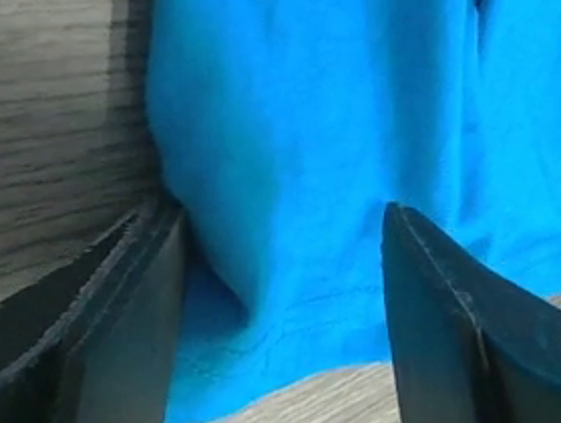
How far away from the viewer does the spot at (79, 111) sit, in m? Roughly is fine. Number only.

0.13

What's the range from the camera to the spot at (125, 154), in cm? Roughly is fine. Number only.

14

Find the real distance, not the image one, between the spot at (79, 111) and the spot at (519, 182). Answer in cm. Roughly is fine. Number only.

15

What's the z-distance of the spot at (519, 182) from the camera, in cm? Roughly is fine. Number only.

23

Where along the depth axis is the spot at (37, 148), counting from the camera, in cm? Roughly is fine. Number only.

13

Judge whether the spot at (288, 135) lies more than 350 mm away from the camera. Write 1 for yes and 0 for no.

0

